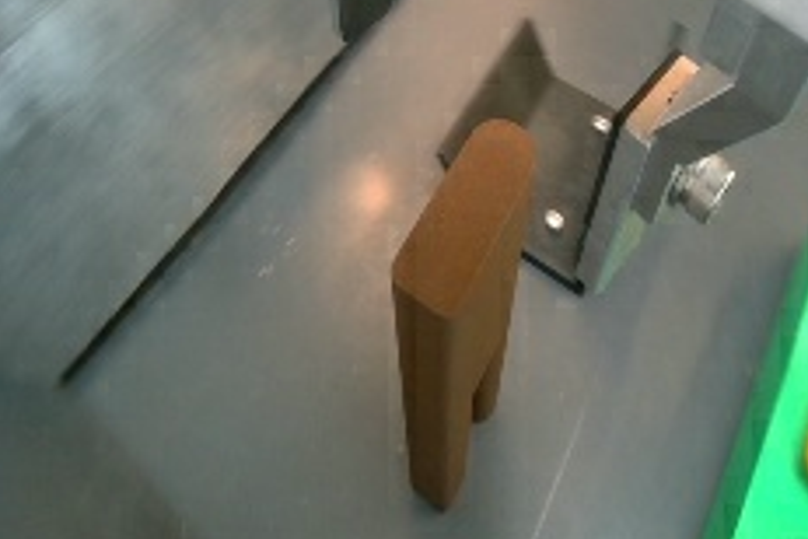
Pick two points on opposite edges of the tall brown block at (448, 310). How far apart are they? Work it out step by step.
Physical size ≈ 15.0 cm
Opposite edges: (417, 490), (480, 128)
Apparent size = sqrt((480 - 417)^2 + (490 - 128)^2) = 367 px
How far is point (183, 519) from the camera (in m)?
0.28
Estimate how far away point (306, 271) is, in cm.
34.6
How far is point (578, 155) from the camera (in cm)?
37.7
